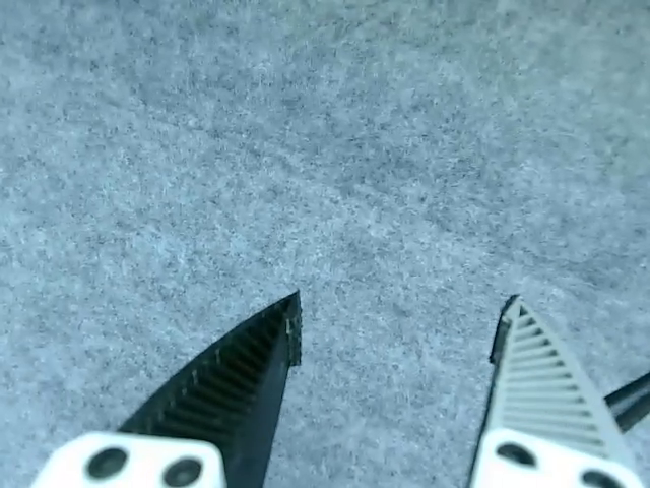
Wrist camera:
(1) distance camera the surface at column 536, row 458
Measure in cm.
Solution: 7.2
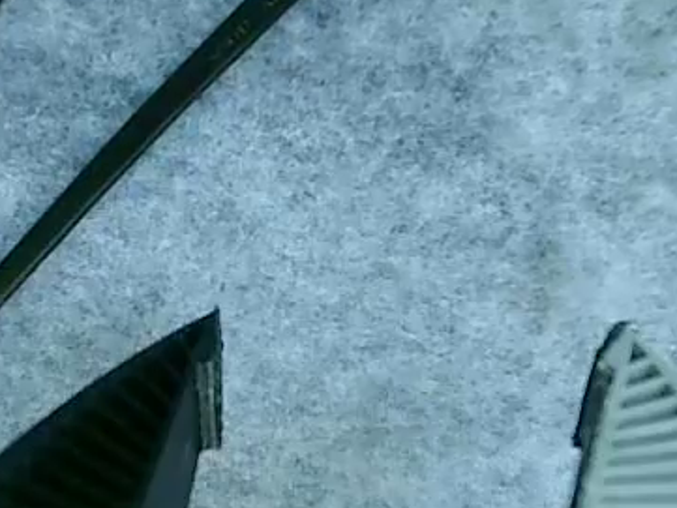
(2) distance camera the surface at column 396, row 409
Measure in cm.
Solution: 16.1
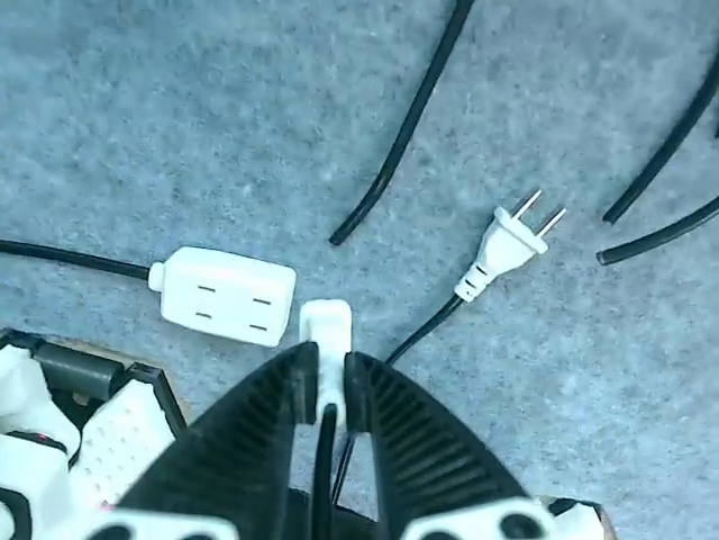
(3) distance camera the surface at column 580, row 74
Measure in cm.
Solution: 18.0
